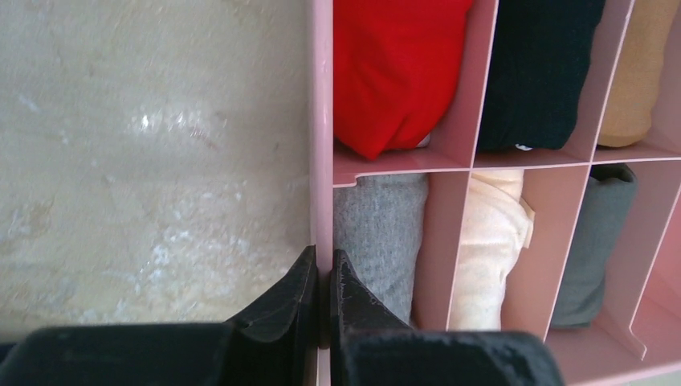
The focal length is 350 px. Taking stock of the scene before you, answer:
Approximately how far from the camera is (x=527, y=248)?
0.598 ft

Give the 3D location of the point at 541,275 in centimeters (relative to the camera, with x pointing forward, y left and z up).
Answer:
(17.8, -10.2, -4.2)

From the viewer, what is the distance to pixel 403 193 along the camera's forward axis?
0.487 feet

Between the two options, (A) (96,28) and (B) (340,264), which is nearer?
(B) (340,264)

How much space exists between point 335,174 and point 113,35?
11.9 cm

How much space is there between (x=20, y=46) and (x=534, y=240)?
0.253m

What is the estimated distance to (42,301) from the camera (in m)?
0.182

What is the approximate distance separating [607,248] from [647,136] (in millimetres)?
61

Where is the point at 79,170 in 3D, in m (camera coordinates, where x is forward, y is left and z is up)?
(0.166, 0.128, 0.011)

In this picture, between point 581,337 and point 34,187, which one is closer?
point 34,187

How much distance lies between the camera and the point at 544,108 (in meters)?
0.141

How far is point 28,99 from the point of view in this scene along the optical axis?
0.152m

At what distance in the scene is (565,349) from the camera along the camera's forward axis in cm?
19.4

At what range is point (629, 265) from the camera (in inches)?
7.46

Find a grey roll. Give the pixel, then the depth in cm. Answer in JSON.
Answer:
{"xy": [381, 233], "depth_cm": 15.0}

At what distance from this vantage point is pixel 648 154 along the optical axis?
16.5 cm

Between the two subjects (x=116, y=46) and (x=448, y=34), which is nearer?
(x=448, y=34)

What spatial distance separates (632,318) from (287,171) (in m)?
0.209
